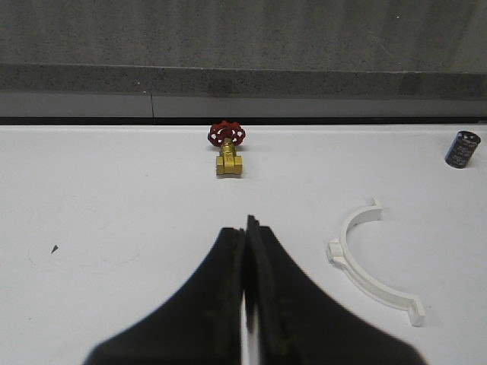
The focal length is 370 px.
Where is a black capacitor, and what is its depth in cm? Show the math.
Position in the image: (466, 142)
Edge pixels: (451, 166), (472, 132)
Span in pixels = sqrt((472 - 451)**2 + (166 - 132)**2) = 40 px
Real span ~ 5.3 cm
Depth = focal length * real span / span in pixels = 370 * 5.3 / 40 = 49.0 cm
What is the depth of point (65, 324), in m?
0.328
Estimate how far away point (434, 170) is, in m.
0.527
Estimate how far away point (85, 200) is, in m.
0.443
